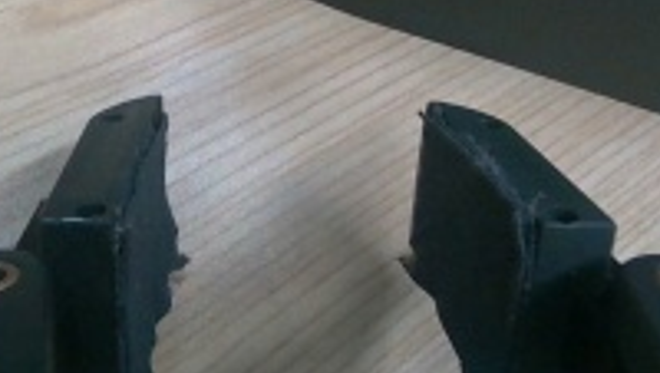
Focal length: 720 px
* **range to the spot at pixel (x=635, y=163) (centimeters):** 14.3
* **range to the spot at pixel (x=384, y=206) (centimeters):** 12.2
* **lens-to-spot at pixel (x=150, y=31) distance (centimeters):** 12.4
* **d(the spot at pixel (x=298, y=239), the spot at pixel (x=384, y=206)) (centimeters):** 1.7
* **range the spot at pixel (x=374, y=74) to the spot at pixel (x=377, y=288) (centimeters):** 4.2
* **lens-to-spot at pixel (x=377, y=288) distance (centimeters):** 11.5
